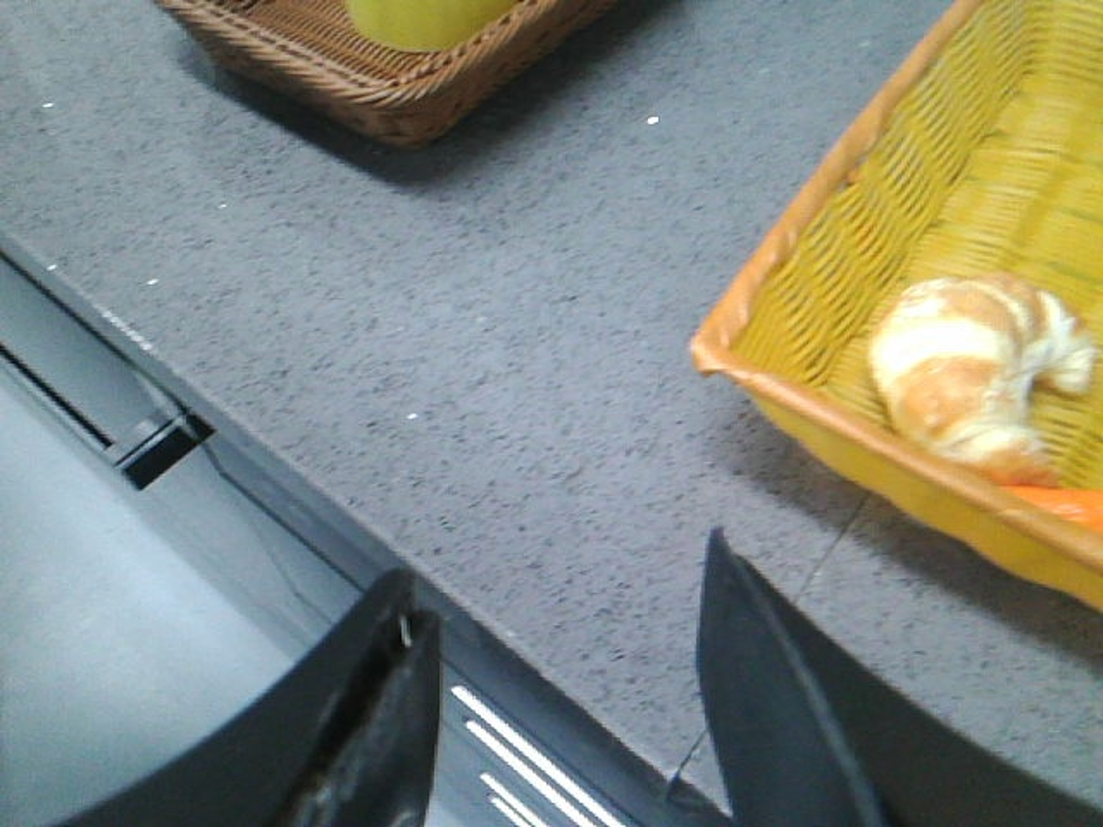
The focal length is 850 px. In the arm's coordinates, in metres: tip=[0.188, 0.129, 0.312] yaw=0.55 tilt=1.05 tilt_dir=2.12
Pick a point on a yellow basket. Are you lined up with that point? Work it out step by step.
Yellow basket: pixel (967, 173)
Going straight down, the gripper lands: below the picture
Error right in the picture ~ 0.218 m
Error up in the picture ~ 0.329 m
Picture right, in the arm's axes = (cos(yaw), sin(yaw)) = (cos(0.55), sin(0.55)) = (0.853, 0.523)
Picture up, in the arm's axes = (-sin(yaw), cos(yaw)) = (-0.523, 0.853)
Move = error right * picture right + error up * picture up = 0.218 * (0.853, 0.523) + 0.329 * (-0.523, 0.853) = (0.014, 0.395) m
Goal = tip + move = (0.188, 0.129) + (0.014, 0.395) = (0.202, 0.524) m
Length of the move = sqrt(0.014**2 + 0.395**2) = 0.395 m
Lined up (within 0.02 m)? 0.395 >= 0.02, so no
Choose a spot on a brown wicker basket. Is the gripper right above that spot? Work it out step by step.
Brown wicker basket: pixel (376, 95)
Going straight down, the gripper lands: below the picture
Error right in the picture ~ -0.087 m
Error up in the picture ~ 0.325 m
Picture right, in the arm's axes = (cos(yaw), sin(yaw)) = (cos(0.55), sin(0.55)) = (0.853, 0.523)
Picture up, in the arm's axes = (-sin(yaw), cos(yaw)) = (-0.523, 0.853)
Move = error right * picture right + error up * picture up = -0.087 * (0.853, 0.523) + 0.325 * (-0.523, 0.853) = (-0.244, 0.232) m
Goal = tip + move = (0.188, 0.129) + (-0.244, 0.232) = (-0.056, 0.361) m
Length of the move = sqrt((-0.244)**2 + 0.232**2) = 0.337 m
Lined up (within 0.02 m)? 0.337 >= 0.02, so no
